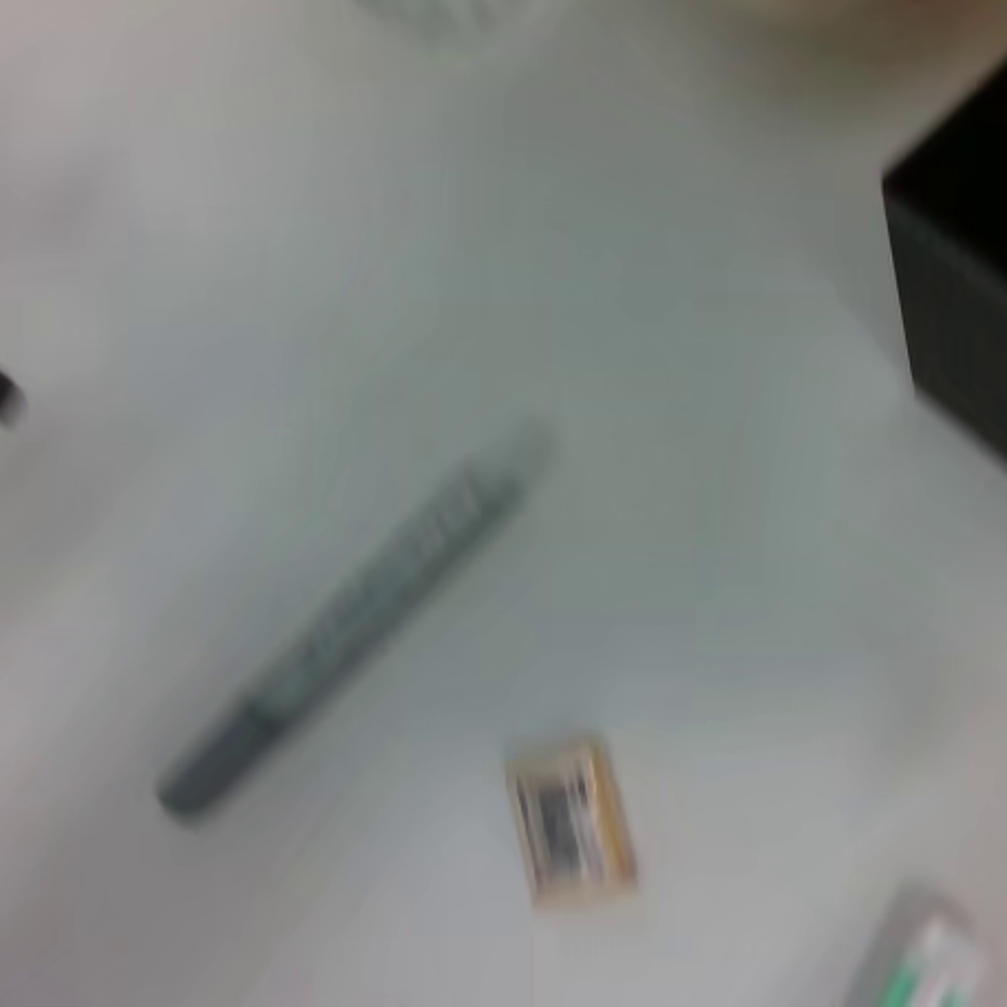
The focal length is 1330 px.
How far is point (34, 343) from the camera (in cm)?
38.3
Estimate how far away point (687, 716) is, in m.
0.301
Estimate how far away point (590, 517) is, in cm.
32.0
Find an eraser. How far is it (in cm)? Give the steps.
Position in the image: (573, 824)
Edge pixels: (552, 744), (589, 899)
Span in the image = √((589 − 552)² + (899 − 744)²) = 159 px
Physical span ≈ 3.5 cm
Distance = focal length × physical span / span in the image = 1330 × 3.5 / 159 = 29.3 cm
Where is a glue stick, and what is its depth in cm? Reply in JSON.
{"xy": [921, 963], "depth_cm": 27.3}
